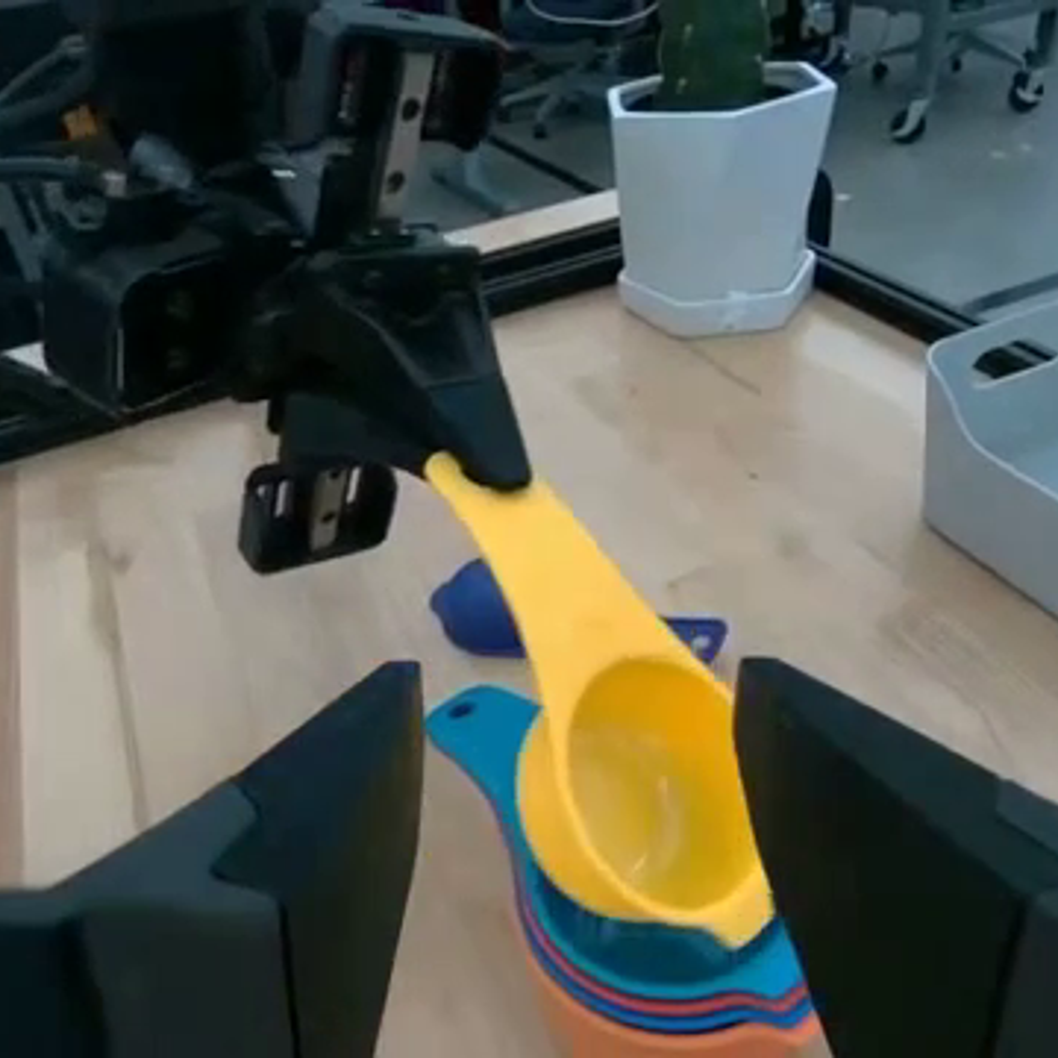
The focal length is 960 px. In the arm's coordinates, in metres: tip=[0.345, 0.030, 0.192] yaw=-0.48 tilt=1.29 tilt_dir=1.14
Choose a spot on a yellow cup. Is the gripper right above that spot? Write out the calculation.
Yellow cup: at (633, 803)
Going straight down, the gripper lands: below the image
Error right in the image: about 0.006 m
Error up in the image: about 0.073 m
Image right, in the arm's axes = (cos(yaw), sin(yaw)) = (cos(-0.48), sin(-0.48)) = (0.887, -0.462)
Image up, in the arm's axes = (-sin(yaw), cos(yaw)) = (0.462, 0.887)
Move = error right * image right + error up * image up = 0.006 * (0.887, -0.462) + 0.073 * (0.462, 0.887) = (0.039, 0.062) m
Goal = tip + move = (0.345, 0.030) + (0.039, 0.062) = (0.384, 0.092) m
Distance to move = sqrt(0.039^2 + 0.062^2) = 0.073 m
Lined up (within 0.02 m)? 0.073 >= 0.02, so no
